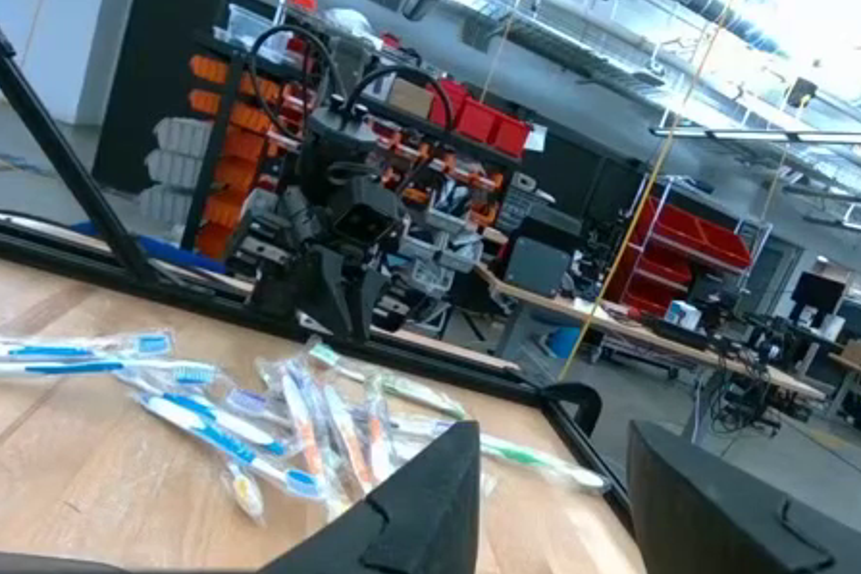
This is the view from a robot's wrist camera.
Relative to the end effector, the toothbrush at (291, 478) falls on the left.
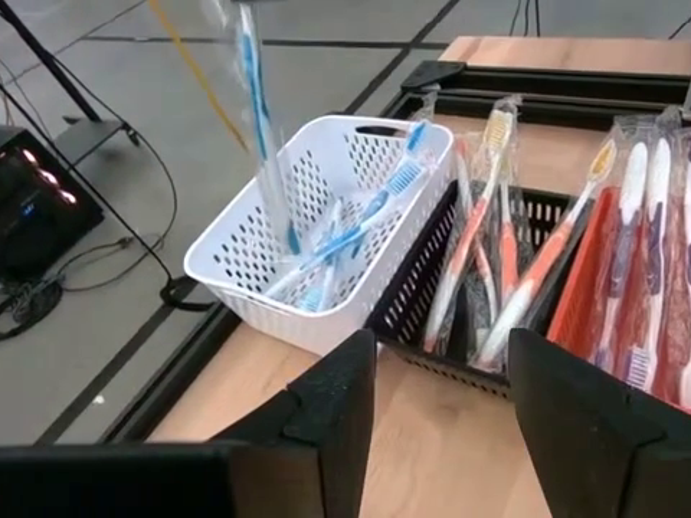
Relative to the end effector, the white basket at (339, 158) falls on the left.
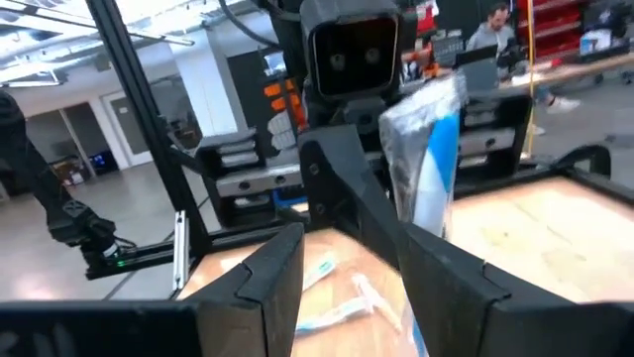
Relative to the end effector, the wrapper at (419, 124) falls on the right.
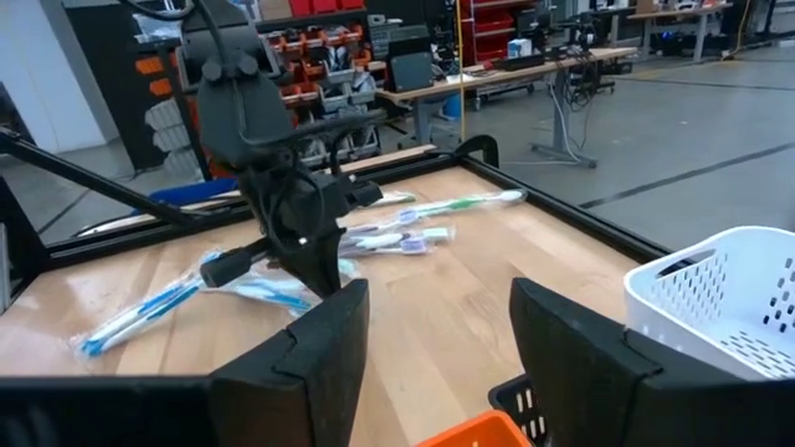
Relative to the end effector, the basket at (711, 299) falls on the right.
